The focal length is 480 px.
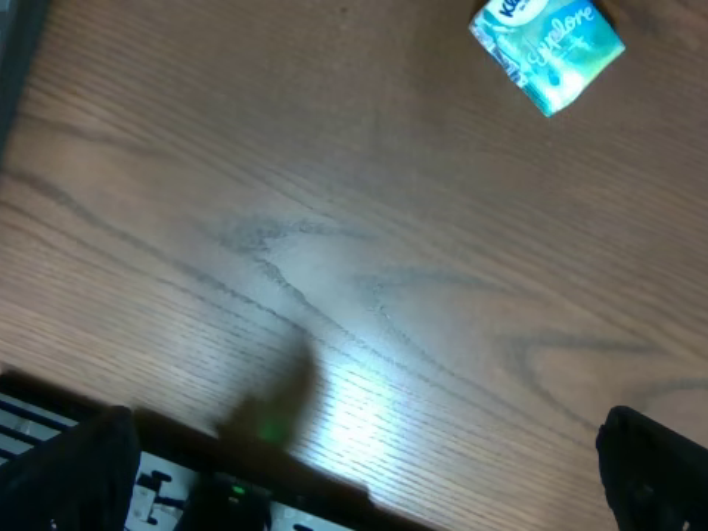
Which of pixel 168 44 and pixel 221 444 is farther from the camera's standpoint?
pixel 221 444

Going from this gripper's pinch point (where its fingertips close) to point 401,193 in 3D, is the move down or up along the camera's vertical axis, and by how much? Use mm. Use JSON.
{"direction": "up", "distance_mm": 82}

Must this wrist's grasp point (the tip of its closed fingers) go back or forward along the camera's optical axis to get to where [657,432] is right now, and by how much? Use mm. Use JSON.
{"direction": "back", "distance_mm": 17}

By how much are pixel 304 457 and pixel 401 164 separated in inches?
9.25

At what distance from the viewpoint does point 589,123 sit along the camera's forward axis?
308mm

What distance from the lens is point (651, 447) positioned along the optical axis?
0.08 m

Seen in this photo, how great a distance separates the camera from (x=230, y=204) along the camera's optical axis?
0.34 metres

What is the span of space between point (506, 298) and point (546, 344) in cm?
4.5

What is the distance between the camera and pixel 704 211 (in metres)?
0.31

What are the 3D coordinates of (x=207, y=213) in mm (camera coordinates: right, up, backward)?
(-103, 37, -338)

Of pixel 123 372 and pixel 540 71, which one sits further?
pixel 123 372

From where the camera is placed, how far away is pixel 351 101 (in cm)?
31.5

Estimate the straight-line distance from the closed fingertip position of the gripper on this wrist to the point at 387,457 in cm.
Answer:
29.7

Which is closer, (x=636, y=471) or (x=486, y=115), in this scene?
(x=636, y=471)

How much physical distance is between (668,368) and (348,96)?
0.971 ft

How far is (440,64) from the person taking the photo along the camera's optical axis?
30.7cm

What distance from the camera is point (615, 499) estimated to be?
85mm

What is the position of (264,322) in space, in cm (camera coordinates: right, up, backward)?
(-6.5, -4.2, -35.2)

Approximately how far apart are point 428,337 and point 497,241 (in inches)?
3.30

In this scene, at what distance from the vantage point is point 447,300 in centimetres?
33.9

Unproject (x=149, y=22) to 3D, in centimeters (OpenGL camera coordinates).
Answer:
(-13.4, 15.9, -31.4)

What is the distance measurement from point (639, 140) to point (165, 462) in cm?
39.8

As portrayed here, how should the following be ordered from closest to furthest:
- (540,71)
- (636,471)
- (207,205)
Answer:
(636,471) → (540,71) → (207,205)

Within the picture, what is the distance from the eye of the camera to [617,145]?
30.9cm

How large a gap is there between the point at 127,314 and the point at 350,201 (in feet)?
0.61

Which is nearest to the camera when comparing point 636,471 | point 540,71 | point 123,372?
point 636,471

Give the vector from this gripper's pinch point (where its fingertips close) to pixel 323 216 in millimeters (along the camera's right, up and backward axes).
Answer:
(-22, 68, -237)
